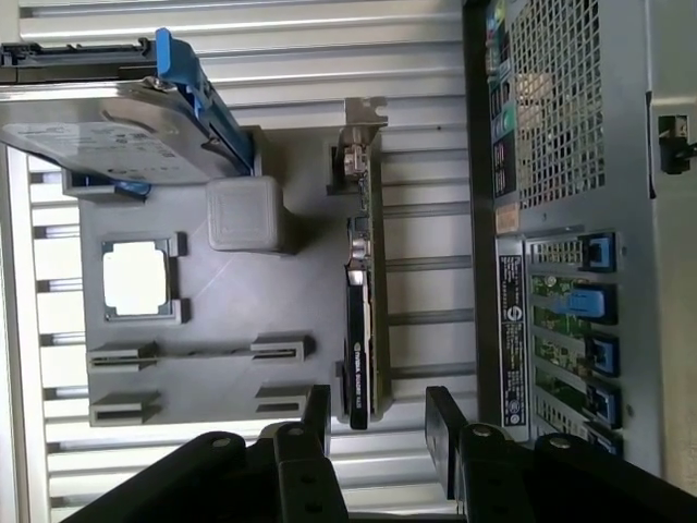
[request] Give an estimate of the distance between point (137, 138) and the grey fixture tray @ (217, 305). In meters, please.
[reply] Estimated: 0.134 m.
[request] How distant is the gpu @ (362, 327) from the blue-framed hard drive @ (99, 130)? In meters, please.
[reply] The distance is about 0.158 m.
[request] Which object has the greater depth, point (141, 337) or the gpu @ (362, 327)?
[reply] Point (141, 337) is farther.
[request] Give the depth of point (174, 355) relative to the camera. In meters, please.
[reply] That's 0.306 m.
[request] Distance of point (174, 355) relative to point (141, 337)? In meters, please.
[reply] I'd say 0.027 m.
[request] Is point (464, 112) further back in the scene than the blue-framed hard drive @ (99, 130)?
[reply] yes
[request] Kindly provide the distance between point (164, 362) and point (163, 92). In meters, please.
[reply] Looks like 0.206 m.
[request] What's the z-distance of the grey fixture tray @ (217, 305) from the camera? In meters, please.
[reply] Around 0.306 m.
